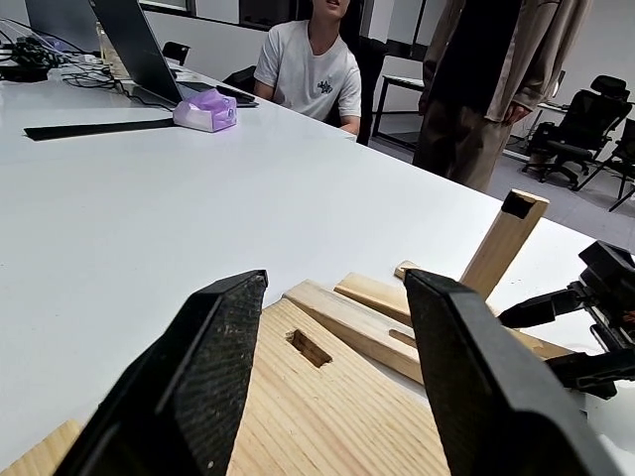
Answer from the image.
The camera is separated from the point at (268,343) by 8.3 in.
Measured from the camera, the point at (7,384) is 7.3 in away.
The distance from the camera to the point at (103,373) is 7.9 in.
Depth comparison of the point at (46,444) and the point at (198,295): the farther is the point at (46,444).
